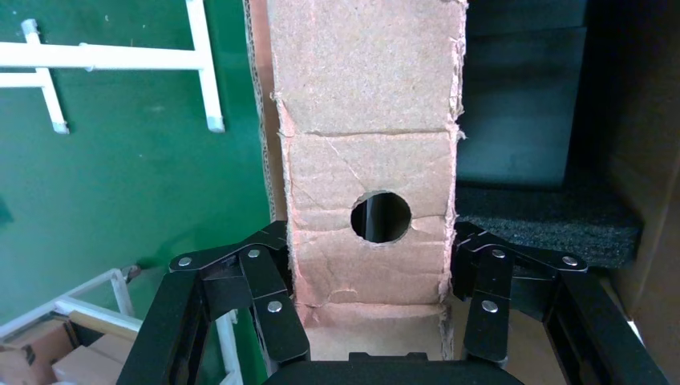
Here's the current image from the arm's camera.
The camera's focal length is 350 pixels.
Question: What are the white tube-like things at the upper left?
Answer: They look like the legs or feet of a white metal frame.

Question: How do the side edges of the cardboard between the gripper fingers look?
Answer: Rough and torn

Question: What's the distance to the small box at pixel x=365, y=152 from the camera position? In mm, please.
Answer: Approximately 106 mm.

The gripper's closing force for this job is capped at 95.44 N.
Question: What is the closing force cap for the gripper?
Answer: The closing force is capped at 95.44 N.

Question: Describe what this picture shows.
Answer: A black two-fingered gripper is around a strip of brown cardboard with a round hole in it, above a green floor with white metal frames and some boxes on the left and dark items in a cardboard box on the right.

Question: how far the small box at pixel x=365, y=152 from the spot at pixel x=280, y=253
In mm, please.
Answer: Approximately 48 mm.

